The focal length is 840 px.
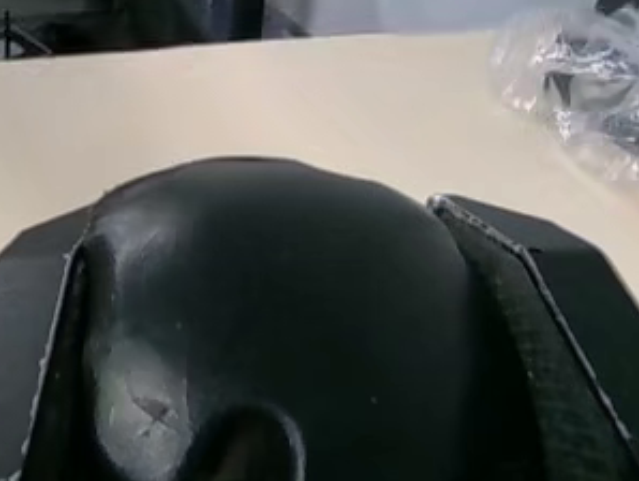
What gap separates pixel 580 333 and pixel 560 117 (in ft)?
2.47

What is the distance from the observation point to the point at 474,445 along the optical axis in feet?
0.23

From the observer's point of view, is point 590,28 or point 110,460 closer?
point 110,460

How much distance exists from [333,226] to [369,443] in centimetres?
2.0

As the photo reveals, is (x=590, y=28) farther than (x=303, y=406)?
Yes

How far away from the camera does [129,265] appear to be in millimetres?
72

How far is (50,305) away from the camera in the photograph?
0.07 m

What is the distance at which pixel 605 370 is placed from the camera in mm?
67

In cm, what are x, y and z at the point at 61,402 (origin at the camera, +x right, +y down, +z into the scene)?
(-2.0, 1.3, 6.4)

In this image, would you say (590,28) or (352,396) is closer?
(352,396)

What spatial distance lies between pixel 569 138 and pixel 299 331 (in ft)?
2.43

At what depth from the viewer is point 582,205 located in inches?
27.54

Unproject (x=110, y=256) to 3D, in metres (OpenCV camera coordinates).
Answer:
(-0.019, 0.002, 0.074)

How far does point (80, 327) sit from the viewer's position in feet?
0.23

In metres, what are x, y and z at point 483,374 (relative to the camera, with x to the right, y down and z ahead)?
(0.013, 0.011, 0.073)

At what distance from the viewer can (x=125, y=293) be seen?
7.1 cm

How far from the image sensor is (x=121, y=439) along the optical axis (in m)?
0.07

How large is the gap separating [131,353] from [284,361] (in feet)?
0.04

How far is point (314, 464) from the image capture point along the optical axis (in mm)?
64
